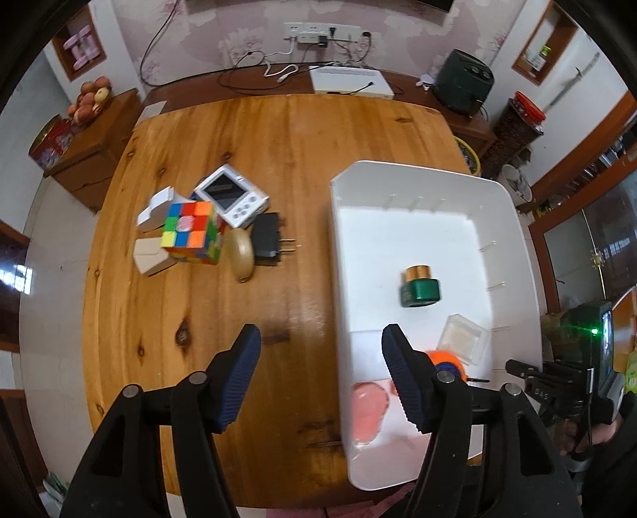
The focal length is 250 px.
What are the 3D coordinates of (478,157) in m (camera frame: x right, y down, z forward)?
(0.857, -0.590, 1.020)

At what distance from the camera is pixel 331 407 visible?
0.238m

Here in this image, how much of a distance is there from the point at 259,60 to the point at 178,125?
848 millimetres

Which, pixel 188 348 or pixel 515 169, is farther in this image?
pixel 515 169

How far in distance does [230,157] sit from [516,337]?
0.471 m

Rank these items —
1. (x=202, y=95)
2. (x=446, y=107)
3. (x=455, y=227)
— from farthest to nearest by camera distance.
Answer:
(x=446, y=107) → (x=202, y=95) → (x=455, y=227)

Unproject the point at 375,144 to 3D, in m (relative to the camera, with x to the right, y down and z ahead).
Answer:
(0.089, -0.195, 0.352)

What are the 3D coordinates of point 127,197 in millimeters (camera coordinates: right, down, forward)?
(-311, -112, 293)

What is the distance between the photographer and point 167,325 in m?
0.248

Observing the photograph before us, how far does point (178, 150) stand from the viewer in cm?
32.5

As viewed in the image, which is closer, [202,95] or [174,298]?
[174,298]

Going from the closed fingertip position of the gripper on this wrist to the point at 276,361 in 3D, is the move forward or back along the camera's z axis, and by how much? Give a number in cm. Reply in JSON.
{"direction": "forward", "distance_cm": 11.9}

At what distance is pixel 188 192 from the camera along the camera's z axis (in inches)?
11.90

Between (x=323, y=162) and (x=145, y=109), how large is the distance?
1082mm

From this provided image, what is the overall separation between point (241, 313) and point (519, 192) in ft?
5.025

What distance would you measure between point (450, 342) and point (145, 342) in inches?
15.08

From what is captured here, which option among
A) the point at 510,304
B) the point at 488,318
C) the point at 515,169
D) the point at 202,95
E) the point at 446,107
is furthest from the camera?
the point at 515,169

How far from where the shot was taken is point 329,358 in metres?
0.255

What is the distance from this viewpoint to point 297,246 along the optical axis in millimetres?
290

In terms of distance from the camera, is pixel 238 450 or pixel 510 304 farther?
pixel 510 304

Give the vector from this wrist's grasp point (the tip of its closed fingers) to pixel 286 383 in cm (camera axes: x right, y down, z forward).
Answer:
(-3.6, 9.2, 11.2)

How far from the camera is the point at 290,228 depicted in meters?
0.297

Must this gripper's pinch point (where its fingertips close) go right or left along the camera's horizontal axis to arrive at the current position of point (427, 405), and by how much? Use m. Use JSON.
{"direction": "right", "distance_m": 0.035}

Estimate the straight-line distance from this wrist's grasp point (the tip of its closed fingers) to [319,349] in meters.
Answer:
0.138

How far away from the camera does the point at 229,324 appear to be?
0.256 meters

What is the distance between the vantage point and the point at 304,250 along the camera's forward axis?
0.289m

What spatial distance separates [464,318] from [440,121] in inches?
15.48
